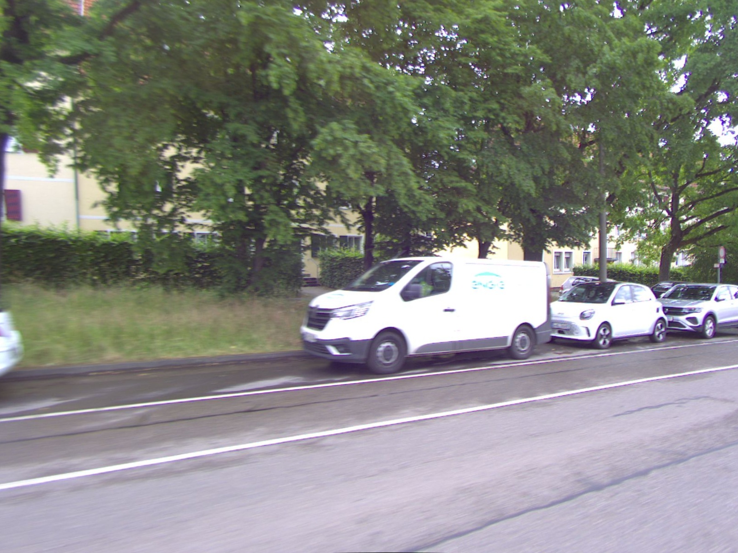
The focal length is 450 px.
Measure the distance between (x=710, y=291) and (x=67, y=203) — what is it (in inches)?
990

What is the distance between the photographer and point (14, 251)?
50.3 ft

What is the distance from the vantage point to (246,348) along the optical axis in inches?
347

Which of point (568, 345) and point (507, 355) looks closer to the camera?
point (507, 355)

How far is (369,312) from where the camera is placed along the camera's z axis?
722 centimetres

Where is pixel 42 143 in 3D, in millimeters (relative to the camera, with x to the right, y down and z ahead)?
(-8724, -3436, 12689)

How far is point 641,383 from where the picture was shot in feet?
21.2

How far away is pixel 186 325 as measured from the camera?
30.9 feet

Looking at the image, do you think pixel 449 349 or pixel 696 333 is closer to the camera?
pixel 449 349

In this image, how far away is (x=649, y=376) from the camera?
688 cm

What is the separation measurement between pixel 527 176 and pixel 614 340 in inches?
179

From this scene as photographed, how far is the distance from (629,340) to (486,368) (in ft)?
17.5

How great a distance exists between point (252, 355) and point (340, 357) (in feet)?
7.26

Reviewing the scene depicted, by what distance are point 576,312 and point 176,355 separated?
28.2ft

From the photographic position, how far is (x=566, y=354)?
9091mm

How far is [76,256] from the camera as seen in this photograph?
53.0 ft

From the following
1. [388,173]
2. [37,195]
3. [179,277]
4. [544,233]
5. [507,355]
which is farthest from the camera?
[37,195]

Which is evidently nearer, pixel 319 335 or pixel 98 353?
pixel 319 335

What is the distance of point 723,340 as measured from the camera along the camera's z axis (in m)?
11.4

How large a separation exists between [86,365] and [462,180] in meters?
8.89

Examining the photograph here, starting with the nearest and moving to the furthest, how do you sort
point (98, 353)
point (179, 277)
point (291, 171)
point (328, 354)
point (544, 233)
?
point (328, 354), point (98, 353), point (291, 171), point (544, 233), point (179, 277)

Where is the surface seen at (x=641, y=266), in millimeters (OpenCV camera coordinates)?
(20100, -732, 32453)

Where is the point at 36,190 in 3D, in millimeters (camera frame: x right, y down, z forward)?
(-14446, -3630, 20639)
